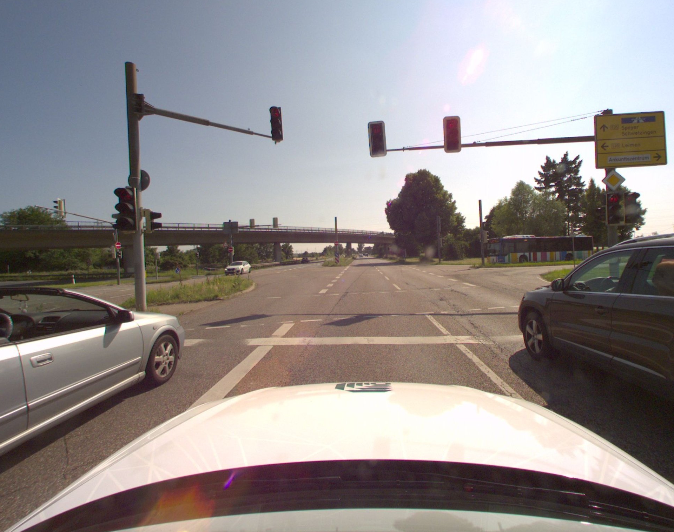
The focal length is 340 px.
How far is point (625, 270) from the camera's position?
3097mm

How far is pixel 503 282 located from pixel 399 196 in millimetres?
43334

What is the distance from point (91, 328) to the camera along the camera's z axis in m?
3.68

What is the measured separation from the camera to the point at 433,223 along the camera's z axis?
53042 millimetres

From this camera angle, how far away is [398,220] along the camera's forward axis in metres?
53.2

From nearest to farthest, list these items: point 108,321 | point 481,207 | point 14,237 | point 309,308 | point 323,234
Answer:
point 108,321
point 309,308
point 481,207
point 14,237
point 323,234

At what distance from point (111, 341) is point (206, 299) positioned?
9.13 m

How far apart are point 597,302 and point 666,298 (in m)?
0.80

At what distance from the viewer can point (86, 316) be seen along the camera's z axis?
154 inches

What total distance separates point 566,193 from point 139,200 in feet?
217

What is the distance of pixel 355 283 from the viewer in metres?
17.8

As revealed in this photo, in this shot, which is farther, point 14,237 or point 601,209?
point 601,209

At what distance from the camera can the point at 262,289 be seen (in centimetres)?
1600

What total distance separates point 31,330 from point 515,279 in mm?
18486

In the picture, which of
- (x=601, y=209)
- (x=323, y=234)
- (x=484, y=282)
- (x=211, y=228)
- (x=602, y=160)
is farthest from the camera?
(x=323, y=234)

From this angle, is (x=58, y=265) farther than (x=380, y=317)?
Yes

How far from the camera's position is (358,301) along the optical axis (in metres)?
11.1

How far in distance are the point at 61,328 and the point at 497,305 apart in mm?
9342

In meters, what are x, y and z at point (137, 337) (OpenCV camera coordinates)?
(-2.18, 0.77, 3.92)

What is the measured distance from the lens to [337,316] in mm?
8481

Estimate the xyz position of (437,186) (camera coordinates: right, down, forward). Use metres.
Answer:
(15.95, -12.39, 52.47)

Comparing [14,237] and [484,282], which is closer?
[484,282]

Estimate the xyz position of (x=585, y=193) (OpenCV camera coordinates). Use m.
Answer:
(40.60, -11.70, 52.71)
